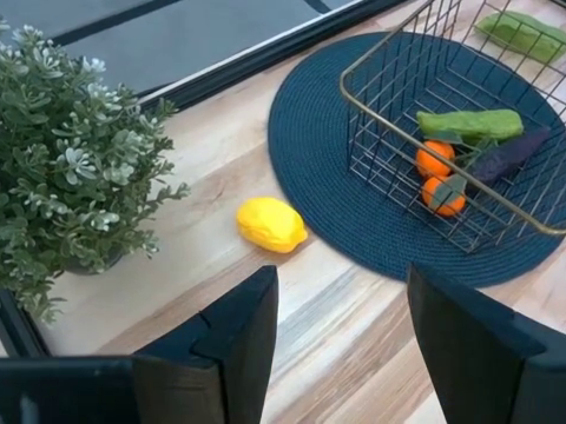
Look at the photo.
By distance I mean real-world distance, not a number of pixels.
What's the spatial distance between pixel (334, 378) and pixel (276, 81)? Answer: Somewhere around 0.358 m.
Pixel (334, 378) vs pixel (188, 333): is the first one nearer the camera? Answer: No
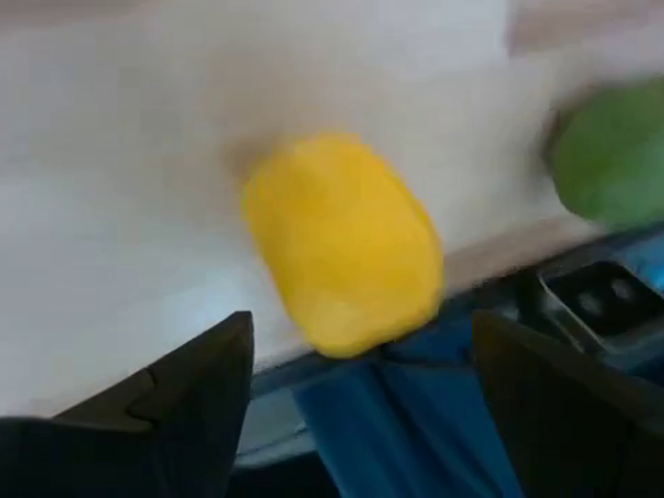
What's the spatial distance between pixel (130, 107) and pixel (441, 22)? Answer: Somewhere around 0.088 m.
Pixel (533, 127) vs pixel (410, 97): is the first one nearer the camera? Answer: No
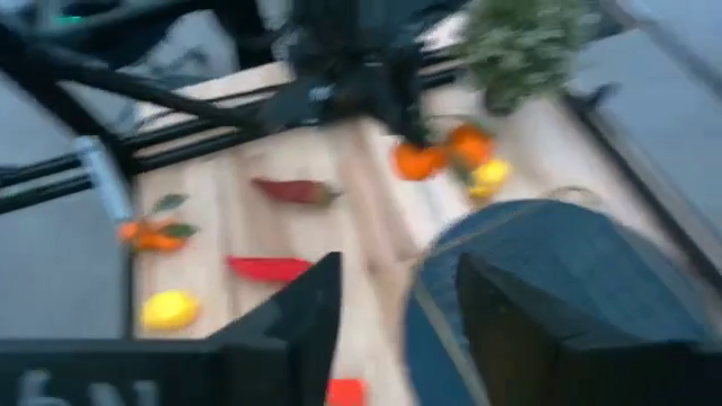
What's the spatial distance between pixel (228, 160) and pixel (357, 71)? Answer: Somewhere around 0.435 m.
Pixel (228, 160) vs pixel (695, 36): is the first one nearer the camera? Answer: Yes
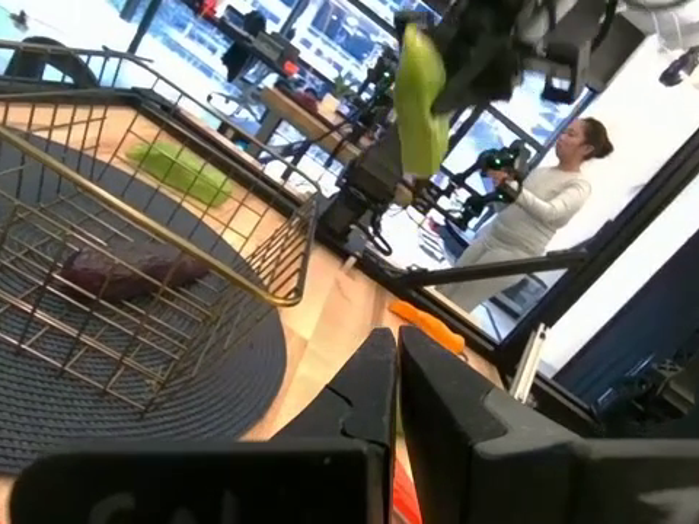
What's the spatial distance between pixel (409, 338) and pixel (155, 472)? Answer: Somewhere around 0.068 m.
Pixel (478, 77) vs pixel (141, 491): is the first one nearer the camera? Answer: No
